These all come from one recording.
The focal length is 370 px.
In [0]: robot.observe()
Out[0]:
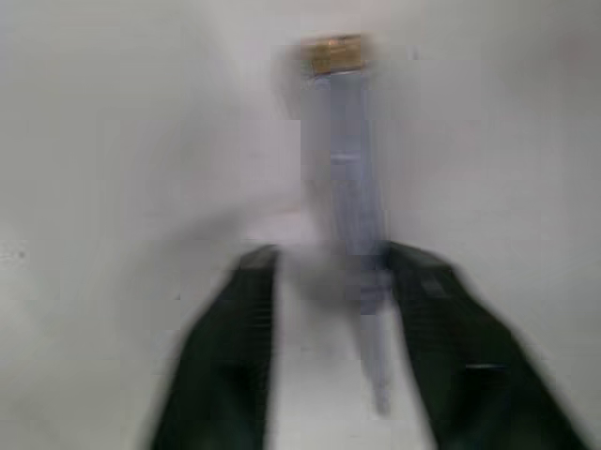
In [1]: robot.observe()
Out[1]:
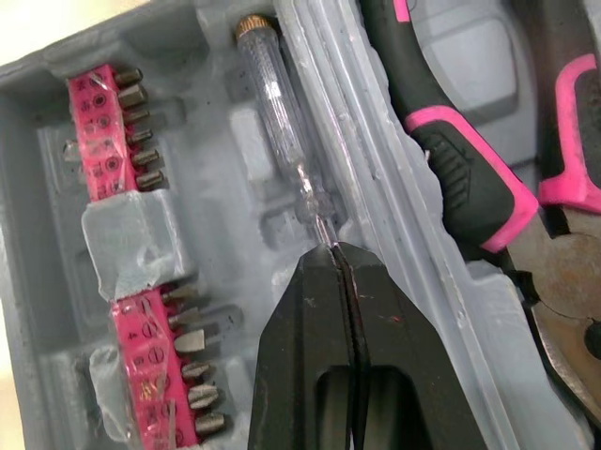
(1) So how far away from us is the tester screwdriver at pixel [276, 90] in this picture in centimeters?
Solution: 11.6cm
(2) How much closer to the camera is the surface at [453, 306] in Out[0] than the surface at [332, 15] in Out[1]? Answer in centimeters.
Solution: 4.3cm
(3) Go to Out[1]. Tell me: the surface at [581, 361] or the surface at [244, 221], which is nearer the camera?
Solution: The surface at [581, 361]
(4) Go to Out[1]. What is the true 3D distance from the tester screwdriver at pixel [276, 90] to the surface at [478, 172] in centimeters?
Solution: 6.5cm
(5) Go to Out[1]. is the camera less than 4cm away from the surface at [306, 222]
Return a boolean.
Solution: False
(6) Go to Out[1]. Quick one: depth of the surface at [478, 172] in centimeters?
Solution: 9.7cm
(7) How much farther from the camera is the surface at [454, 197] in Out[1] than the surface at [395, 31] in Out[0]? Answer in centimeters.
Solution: 2.2cm
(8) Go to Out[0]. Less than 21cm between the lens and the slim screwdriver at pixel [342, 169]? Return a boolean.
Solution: True
